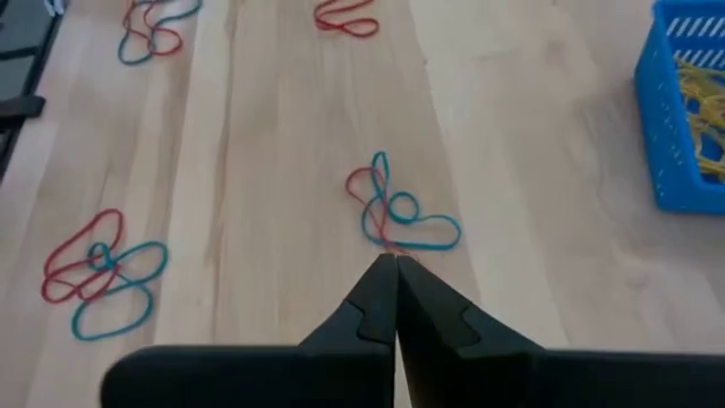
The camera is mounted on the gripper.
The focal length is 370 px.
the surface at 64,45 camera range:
426 millimetres
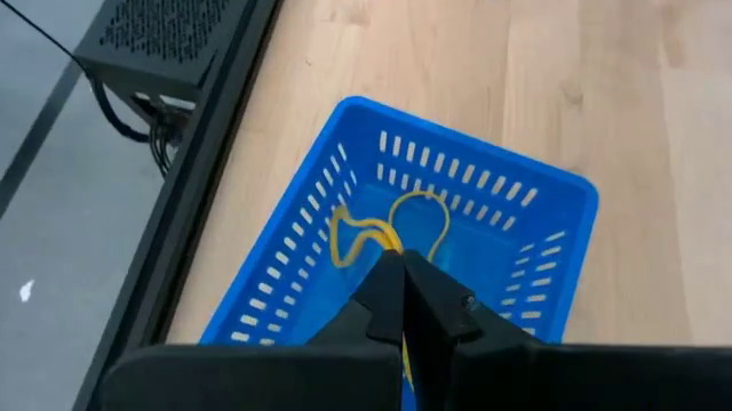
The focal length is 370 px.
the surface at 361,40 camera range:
248 millimetres
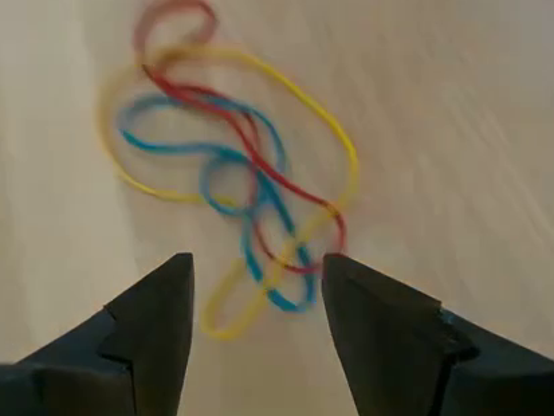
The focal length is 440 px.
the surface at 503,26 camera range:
173 millimetres
